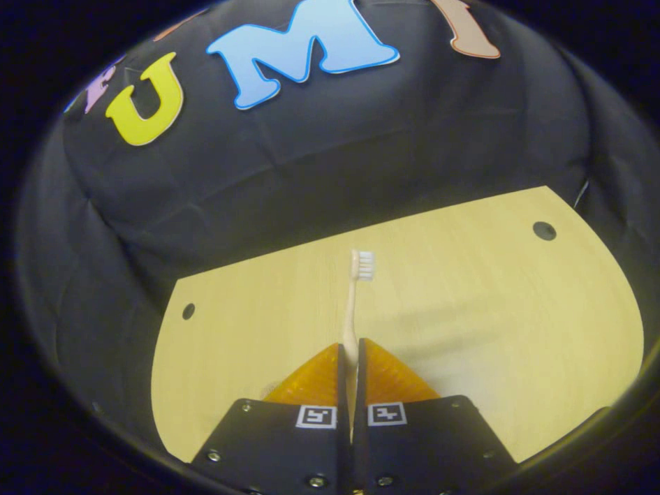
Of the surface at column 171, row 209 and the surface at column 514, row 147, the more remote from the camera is the surface at column 171, row 209.
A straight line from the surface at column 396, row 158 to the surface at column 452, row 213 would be 188mm long.
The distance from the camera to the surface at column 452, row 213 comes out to 466mm.
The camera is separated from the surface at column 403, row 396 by 72mm.
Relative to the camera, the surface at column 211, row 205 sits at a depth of 579mm.
